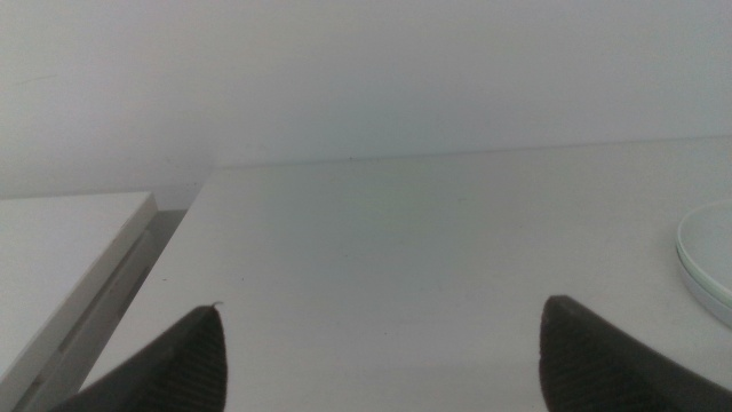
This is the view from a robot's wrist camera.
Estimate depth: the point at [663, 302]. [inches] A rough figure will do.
15 inches

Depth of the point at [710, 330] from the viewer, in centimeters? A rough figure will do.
35 centimeters

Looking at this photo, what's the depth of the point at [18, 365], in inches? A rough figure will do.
15 inches

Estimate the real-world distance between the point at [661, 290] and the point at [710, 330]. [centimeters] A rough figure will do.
5 centimeters

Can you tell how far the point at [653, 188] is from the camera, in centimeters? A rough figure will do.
53 centimeters

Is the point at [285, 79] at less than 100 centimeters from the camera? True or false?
true

